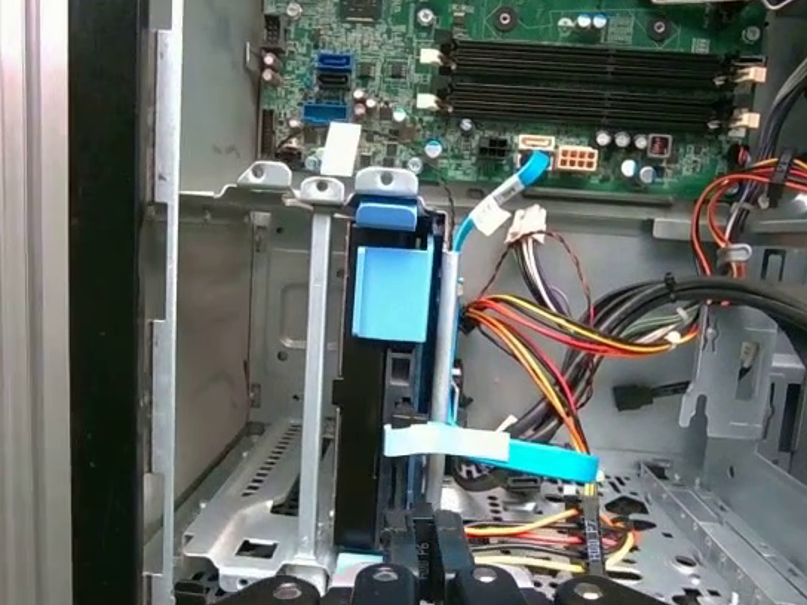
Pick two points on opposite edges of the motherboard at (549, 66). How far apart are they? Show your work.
True span ≈ 23.4 cm
Edges: (261, 53), (762, 76)
Span in the image = sqrt((762 - 261)^2 + (76 - 53)^2) = 502 px
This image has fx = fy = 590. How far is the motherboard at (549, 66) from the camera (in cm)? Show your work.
Distance = focal length * true span / span in the image = 590 * 23.4 / 502 = 27.5 cm
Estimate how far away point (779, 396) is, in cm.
30.4
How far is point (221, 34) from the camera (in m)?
0.25
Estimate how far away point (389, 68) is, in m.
0.29
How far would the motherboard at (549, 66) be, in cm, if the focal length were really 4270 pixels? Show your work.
Distance = focal length * true span / span in the image = 4270 * 23.4 / 502 = 199.0 cm
